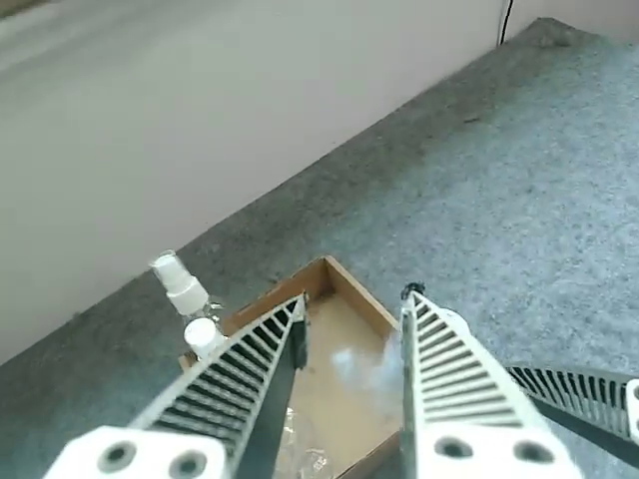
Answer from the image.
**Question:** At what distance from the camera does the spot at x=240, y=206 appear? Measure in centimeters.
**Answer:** The camera is 53 cm from the spot at x=240, y=206.

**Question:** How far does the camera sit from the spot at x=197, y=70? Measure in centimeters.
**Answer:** That's 42 cm.

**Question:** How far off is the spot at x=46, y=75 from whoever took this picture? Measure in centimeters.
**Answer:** The spot at x=46, y=75 sits about 35 cm away.

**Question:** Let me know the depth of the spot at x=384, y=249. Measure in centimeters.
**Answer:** Depth: 44 cm.

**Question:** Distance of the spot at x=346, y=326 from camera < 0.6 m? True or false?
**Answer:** True.

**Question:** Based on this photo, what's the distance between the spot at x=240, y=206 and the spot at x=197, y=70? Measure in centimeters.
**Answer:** I get 16 cm.

